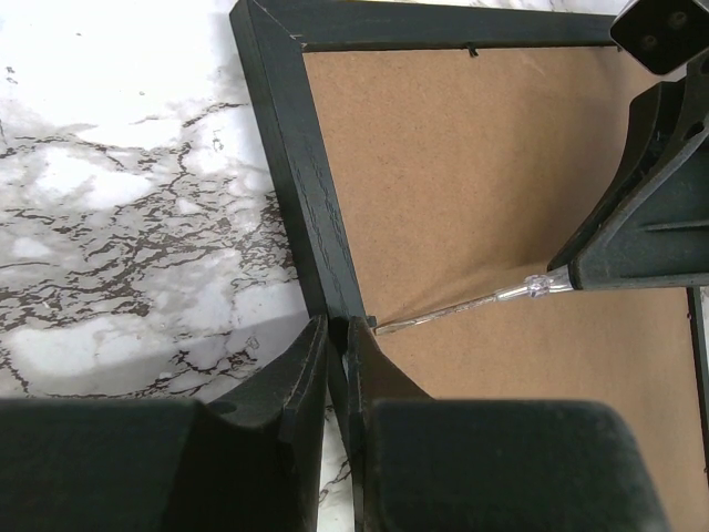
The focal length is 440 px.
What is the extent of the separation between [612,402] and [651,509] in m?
0.29

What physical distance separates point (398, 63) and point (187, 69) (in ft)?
0.27

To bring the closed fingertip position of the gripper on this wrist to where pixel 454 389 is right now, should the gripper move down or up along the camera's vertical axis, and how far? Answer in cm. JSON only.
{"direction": "down", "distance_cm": 3.3}

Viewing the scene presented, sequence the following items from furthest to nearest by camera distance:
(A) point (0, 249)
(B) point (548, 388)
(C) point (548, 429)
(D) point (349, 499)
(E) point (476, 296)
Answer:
1. (B) point (548, 388)
2. (E) point (476, 296)
3. (D) point (349, 499)
4. (A) point (0, 249)
5. (C) point (548, 429)

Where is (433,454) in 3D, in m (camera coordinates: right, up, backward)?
(0.005, -0.013, -0.031)

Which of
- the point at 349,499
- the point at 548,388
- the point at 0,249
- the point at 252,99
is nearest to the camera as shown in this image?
the point at 0,249

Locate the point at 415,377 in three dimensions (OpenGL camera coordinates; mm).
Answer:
(23, -43, -177)

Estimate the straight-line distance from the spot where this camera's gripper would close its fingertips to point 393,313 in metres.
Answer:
0.03

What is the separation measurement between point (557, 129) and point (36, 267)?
0.24 m

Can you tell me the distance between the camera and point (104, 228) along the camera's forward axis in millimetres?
122

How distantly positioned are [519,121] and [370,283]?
0.12 metres

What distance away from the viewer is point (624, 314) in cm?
28.4

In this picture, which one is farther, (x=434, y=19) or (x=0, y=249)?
(x=434, y=19)

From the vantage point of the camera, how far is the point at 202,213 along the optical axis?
13.7 centimetres

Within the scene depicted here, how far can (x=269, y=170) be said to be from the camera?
0.492ft

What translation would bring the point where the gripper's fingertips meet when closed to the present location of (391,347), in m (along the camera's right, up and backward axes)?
(0.020, -0.011, -0.020)

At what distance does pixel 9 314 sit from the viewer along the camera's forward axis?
0.11m

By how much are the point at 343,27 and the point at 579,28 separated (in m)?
0.17

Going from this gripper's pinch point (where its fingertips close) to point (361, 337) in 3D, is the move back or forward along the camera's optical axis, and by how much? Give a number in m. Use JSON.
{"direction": "back", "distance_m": 0.028}

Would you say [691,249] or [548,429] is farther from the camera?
[691,249]

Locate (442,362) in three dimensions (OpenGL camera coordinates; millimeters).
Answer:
(36, -39, -185)

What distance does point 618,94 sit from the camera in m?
0.27

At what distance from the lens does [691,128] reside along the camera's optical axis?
178 millimetres

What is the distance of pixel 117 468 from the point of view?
31mm

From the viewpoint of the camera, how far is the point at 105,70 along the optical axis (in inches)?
4.78

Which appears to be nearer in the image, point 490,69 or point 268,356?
point 268,356

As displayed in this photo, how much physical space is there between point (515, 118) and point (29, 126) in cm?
19.6
